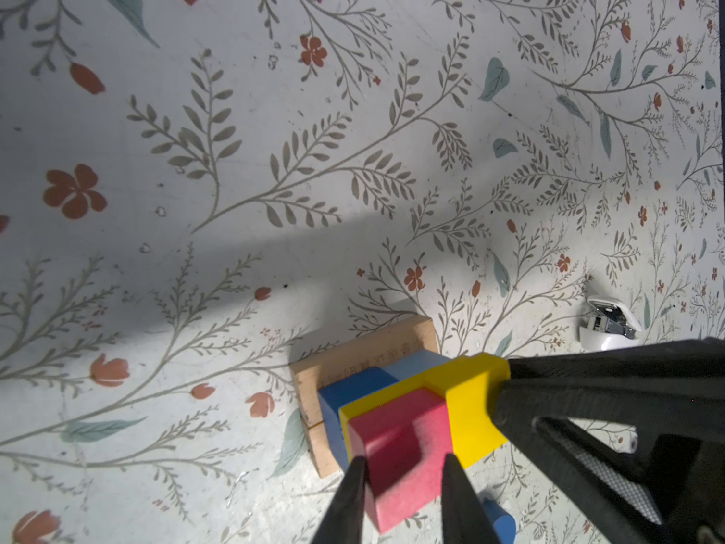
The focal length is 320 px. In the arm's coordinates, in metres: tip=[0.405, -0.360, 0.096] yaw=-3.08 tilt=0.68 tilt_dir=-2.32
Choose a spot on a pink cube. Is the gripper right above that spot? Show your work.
Pink cube: at (393, 439)
Going straight down, the gripper lands at: (396, 471)
Error right in the picture ≈ -0.001 m
Error up in the picture ≈ 0.010 m
Picture right, in the arm's axes = (cos(yaw), sin(yaw)) = (cos(-3.08), sin(-3.08)) = (-0.998, -0.062)
Picture up, in the arm's axes = (-sin(yaw), cos(yaw)) = (0.062, -0.998)
Move = error right · picture right + error up · picture up = -0.001 · (-0.998, -0.062) + 0.010 · (0.062, -0.998) = (0.002, -0.010) m
New position = tip + move = (0.405, -0.360) + (0.002, -0.010) = (0.407, -0.370) m
Length of the move = √(0.002² + (-0.010)²) = 0.010 m
Lined up (within 0.02 m)? 0.010 < 0.02, so yes
